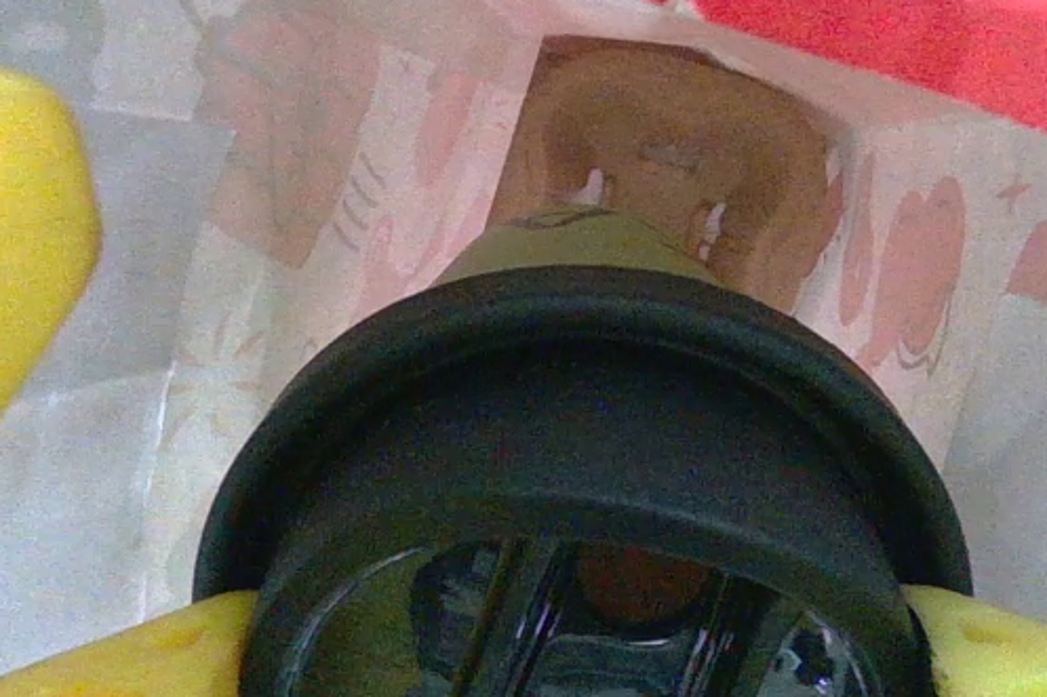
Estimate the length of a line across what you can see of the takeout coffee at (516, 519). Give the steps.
Physical size ≈ 8.1 cm
Edge pixels: (209, 519), (955, 519)
Apparent size = 955 - 209 = 746 px
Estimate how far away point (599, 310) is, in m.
0.079
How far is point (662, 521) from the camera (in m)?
0.066
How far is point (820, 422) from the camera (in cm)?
8.5
